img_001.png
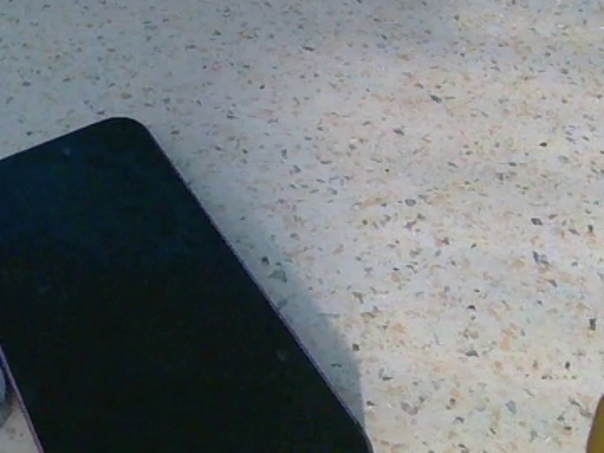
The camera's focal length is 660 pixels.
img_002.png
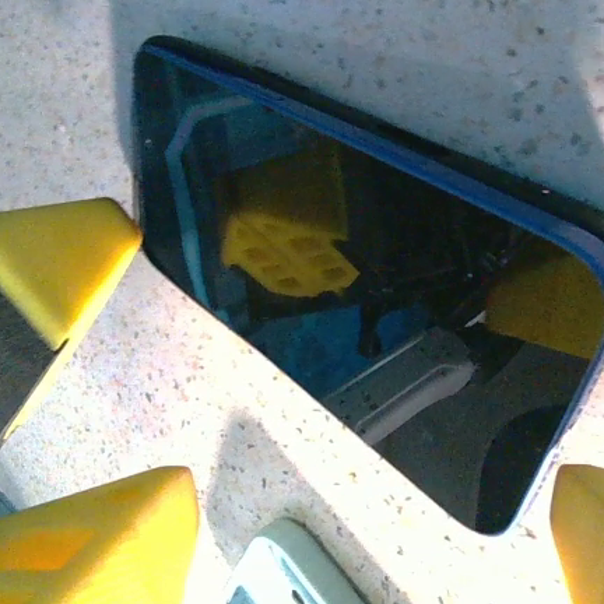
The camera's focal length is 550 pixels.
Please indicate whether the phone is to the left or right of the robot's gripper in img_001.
Left.
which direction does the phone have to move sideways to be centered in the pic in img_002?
Left.
